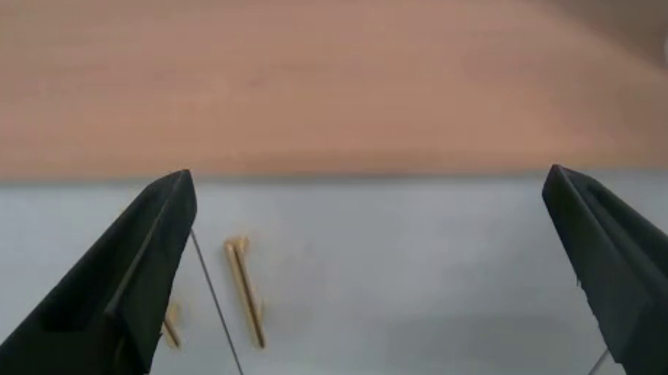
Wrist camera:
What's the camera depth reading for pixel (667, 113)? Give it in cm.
around 33.5 cm

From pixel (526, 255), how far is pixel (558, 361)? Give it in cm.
around 23.6 cm

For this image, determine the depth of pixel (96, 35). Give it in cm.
around 45.1 cm

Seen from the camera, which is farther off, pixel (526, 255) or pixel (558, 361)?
pixel (558, 361)

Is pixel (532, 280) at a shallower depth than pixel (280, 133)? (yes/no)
no

